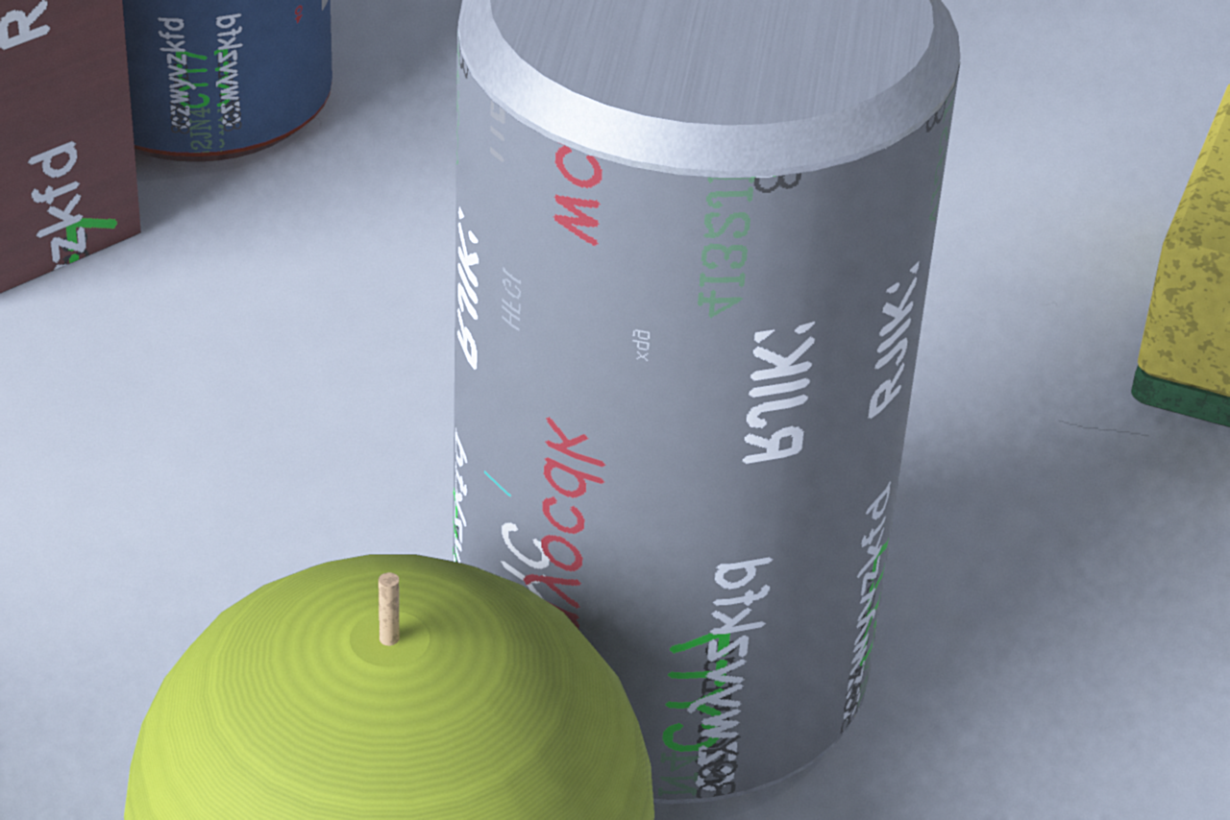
Input: The can at pixel (x=698, y=345) is how far from the camera? Use a full sentence.
Output: The can at pixel (x=698, y=345) has a depth from the camera of 34.5cm.
Input: Report the point-to-point distance between the can at pixel (x=698, y=345) and point (x=666, y=770). Use a full sentence.
Output: Going straight from the can at pixel (x=698, y=345) to point (x=666, y=770) covers 8.0cm.
Input: distance camera point (x=897, y=552)
Use a full sentence.
Output: Point (x=897, y=552) lies at roughly 45.2cm from the camera.
Input: Give me the range from the camera to point (x=864, y=316). Use a full sentence.
Output: The camera's distance to point (x=864, y=316) comes out to 35.2cm.
Input: Where along the depth axis is point (x=666, y=770), counting from the camera? Use a full sentence.
Output: The range from the camera to point (x=666, y=770) is 39.6cm.
Input: Compare the depth of point (x=870, y=550) and point (x=679, y=239); which is closer to the camera? Use a full sentence.
Output: Measured from the camera, the closer of point (x=870, y=550) and point (x=679, y=239) is point (x=679, y=239).
Input: How far is point (x=861, y=370) from where the picture was taken? Use a full sentence.
Output: The photo places point (x=861, y=370) at a depth of 35.8cm.
